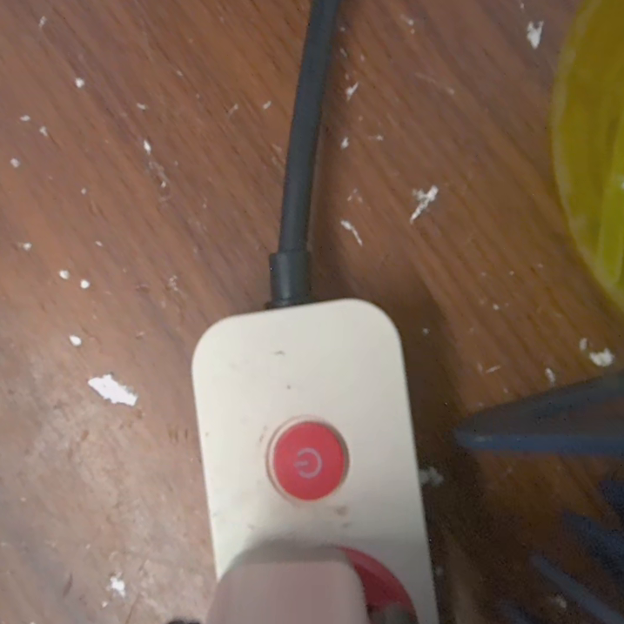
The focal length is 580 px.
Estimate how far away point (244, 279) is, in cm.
13.8
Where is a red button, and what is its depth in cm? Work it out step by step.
Position in the image: (309, 463)
Edges: (279, 432), (336, 488)
Size in pixels = √((336 − 279)² + (488 − 432)²) = 80 px
Real size ≈ 1.4 cm
Depth = focal length × real size / size in pixels = 580 × 1.4 / 80 = 10.2 cm
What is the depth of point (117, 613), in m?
0.142
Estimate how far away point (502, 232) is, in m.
0.130
